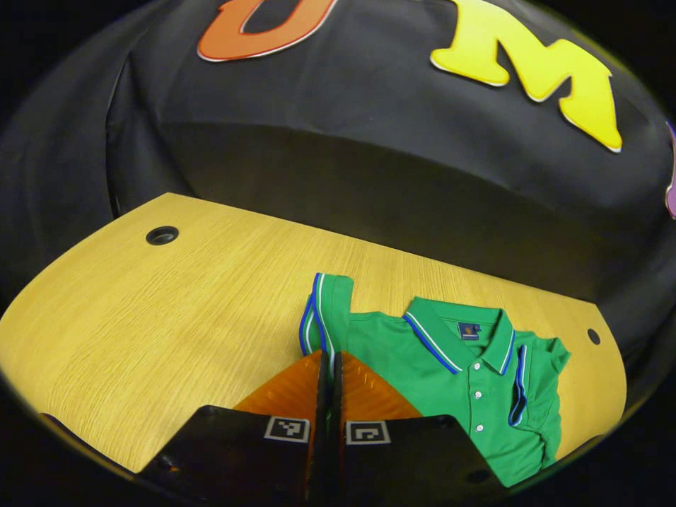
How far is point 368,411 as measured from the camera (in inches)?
2.85

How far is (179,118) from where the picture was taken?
0.252m

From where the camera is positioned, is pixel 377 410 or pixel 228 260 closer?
pixel 377 410

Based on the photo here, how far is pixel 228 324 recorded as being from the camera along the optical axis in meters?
0.211

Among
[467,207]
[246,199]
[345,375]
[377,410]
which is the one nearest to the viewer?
[377,410]

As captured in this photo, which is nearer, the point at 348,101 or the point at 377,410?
the point at 377,410

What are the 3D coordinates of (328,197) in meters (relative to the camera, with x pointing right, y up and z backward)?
(-0.016, 0.104, -0.362)

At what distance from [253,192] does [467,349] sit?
16.83 inches

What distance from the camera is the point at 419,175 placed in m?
0.299

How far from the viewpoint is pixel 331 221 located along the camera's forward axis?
39.5 centimetres

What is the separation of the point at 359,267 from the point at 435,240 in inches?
5.88

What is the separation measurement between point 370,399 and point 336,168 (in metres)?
0.323

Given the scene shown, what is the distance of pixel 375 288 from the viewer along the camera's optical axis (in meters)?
0.313

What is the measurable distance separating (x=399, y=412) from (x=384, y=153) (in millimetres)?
324

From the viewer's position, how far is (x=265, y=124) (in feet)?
0.897

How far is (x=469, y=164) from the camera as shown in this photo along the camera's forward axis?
0.267 meters

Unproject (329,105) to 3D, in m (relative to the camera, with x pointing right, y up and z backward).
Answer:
(-0.012, 0.234, -0.253)

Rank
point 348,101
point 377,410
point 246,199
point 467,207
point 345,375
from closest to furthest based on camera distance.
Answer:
point 377,410 < point 345,375 < point 348,101 < point 467,207 < point 246,199

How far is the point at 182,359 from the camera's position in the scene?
159mm

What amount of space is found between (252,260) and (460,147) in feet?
1.170

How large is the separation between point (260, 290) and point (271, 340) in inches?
3.17

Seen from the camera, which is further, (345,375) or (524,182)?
(524,182)

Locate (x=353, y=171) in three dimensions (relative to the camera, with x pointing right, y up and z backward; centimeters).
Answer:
(2.4, 13.9, -31.8)
